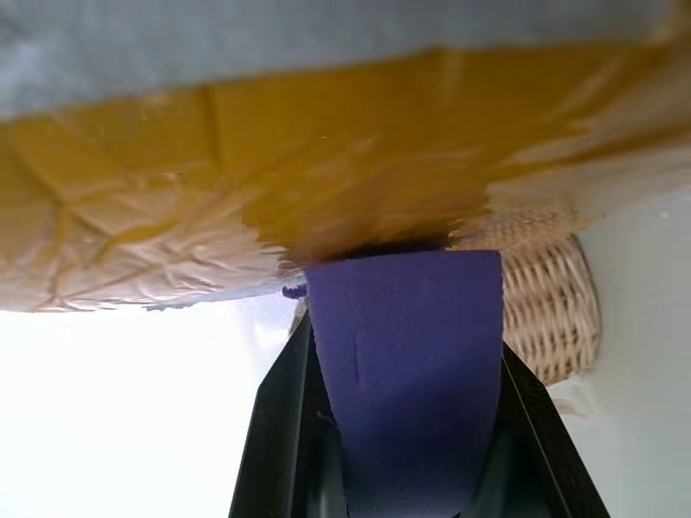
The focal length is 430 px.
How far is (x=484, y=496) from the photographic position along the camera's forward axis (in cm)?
6.5

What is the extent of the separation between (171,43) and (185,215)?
0.022 metres

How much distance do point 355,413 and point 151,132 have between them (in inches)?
1.81

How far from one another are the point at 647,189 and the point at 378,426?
0.213 feet

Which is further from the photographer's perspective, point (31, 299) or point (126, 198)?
point (31, 299)

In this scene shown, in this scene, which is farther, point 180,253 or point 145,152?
point 180,253

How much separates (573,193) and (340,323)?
42 millimetres

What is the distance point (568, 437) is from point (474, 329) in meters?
0.021

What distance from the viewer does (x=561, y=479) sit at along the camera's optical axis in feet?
0.187

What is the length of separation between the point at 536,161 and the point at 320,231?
0.029 metres

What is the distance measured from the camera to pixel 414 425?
6.3 cm

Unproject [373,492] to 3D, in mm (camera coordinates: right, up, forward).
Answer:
(4, -36, 66)

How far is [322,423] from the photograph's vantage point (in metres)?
0.061

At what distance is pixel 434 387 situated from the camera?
6.2 centimetres

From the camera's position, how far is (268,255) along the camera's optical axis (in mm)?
64

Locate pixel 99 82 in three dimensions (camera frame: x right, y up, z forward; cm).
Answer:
(-2.1, 1.5, 3.6)

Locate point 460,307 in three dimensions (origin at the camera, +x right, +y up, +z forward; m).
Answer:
(0.016, -0.006, 0.061)

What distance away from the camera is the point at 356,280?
6.0 cm

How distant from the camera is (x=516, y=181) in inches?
2.26

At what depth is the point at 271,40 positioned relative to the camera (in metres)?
0.036

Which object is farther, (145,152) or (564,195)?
(564,195)
